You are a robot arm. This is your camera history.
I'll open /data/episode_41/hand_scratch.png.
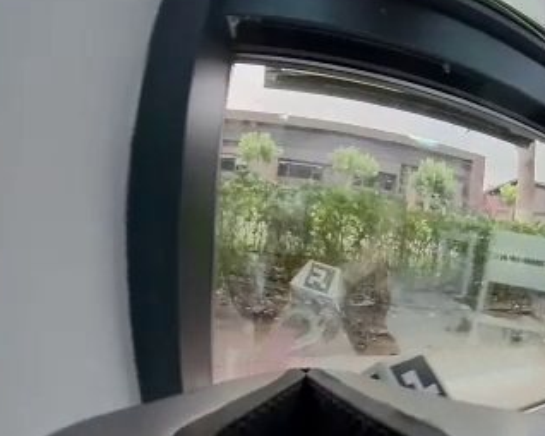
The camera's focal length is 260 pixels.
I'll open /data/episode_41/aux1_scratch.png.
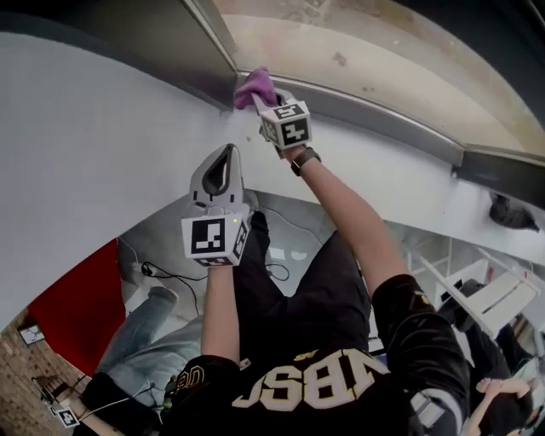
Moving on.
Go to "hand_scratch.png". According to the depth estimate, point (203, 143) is 9.1 inches from the camera.
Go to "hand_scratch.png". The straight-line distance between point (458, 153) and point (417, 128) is 3.3 inches.
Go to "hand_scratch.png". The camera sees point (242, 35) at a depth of 10.9 inches.
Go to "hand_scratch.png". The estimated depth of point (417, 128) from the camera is 13.3 inches.
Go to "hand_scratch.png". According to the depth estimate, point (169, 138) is 7.3 inches from the camera.
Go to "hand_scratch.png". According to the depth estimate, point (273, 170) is 13.8 inches from the camera.
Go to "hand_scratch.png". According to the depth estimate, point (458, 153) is 13.5 inches from the camera.
